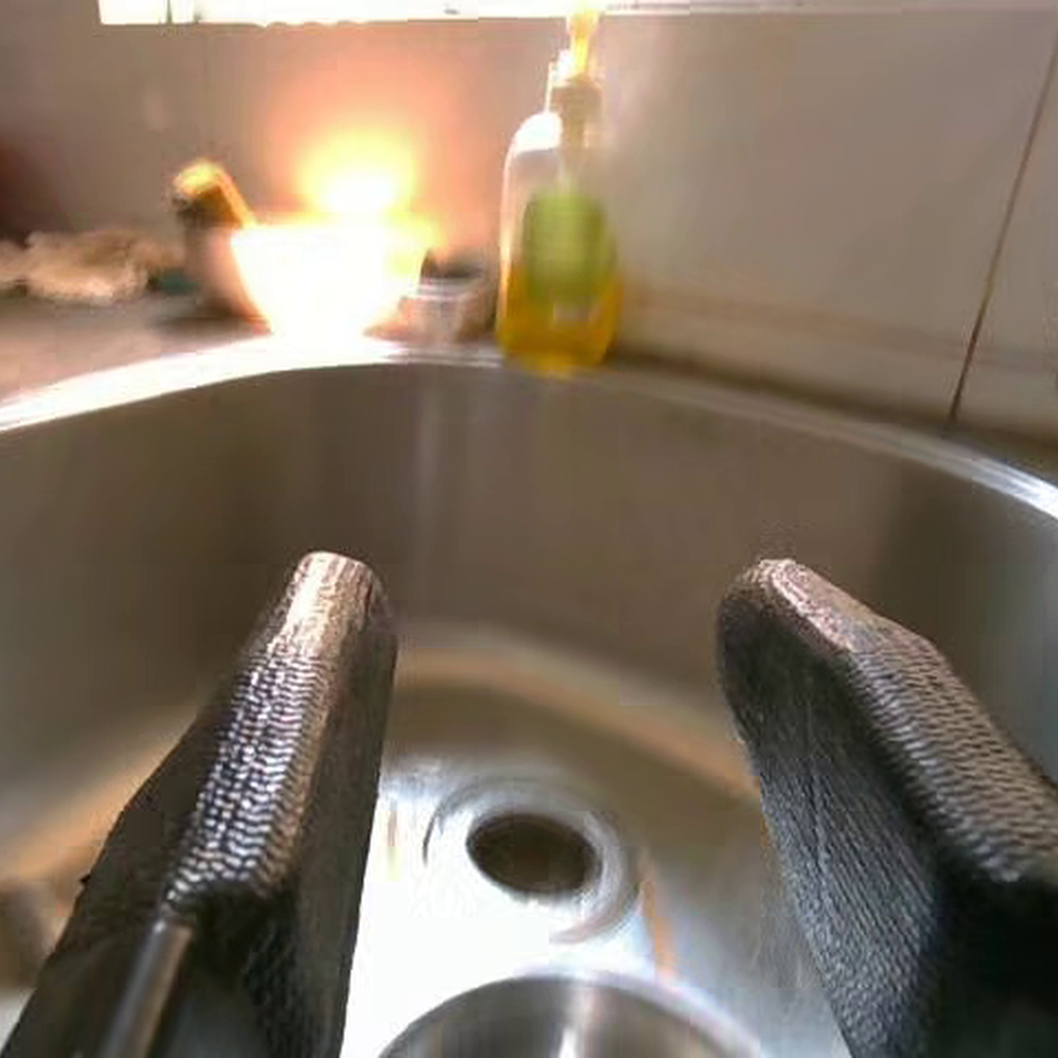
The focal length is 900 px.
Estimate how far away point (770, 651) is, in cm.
8.7
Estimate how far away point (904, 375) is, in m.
0.460
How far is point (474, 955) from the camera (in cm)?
38.9
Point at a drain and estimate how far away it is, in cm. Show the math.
Position in the image: (536, 849)
Edge pixels: (469, 847), (599, 866)
Span in pixels = √((599 − 469)² + (866 − 847)²) = 131 px
Actual span ≈ 6.5 cm
Distance from the camera = focal length × actual span / span in pixels = 900 × 6.5 / 131 = 44.7 cm
